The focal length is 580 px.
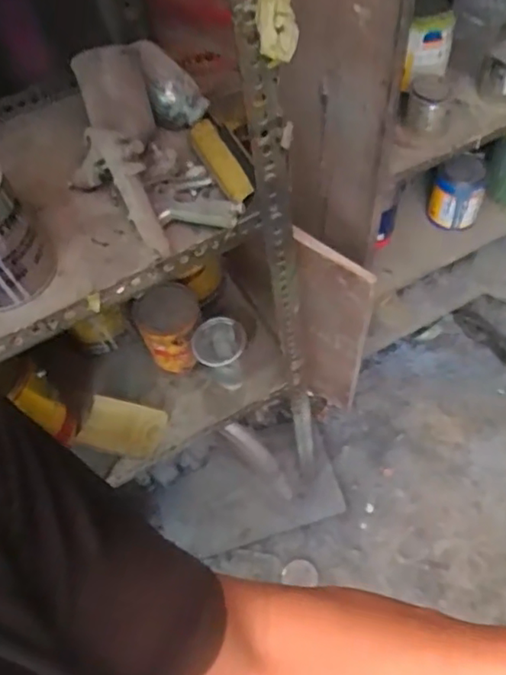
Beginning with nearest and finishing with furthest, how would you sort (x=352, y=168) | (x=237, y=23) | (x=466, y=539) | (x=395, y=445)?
(x=237, y=23) → (x=352, y=168) → (x=466, y=539) → (x=395, y=445)

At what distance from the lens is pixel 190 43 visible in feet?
3.146

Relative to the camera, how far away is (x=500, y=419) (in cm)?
142.7

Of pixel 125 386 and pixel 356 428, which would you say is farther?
pixel 356 428

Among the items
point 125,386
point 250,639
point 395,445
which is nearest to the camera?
point 250,639

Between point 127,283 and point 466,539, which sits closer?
point 127,283

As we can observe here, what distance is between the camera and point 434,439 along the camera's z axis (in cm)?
141.9

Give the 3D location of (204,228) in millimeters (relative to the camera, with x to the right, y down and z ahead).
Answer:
(-53, -124, 658)

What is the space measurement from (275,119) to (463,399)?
1106 millimetres

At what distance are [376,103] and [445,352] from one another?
0.909m

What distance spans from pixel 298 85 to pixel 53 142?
39.9 cm

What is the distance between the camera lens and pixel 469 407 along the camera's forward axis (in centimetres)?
144.1

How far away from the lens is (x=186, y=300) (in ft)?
3.147

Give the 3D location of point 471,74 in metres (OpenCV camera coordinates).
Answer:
(0.356, -0.429, 0.916)

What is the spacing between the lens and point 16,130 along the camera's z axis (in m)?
0.803

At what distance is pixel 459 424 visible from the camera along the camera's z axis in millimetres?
1427

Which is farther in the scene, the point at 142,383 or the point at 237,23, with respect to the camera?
the point at 142,383

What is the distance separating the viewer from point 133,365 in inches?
41.34

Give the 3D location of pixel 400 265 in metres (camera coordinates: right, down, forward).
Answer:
(0.305, -0.148, 1.175)

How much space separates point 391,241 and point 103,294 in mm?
723

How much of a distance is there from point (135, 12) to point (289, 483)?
0.979 m

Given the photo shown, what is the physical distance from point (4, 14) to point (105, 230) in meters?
0.342

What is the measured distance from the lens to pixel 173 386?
102.3 centimetres
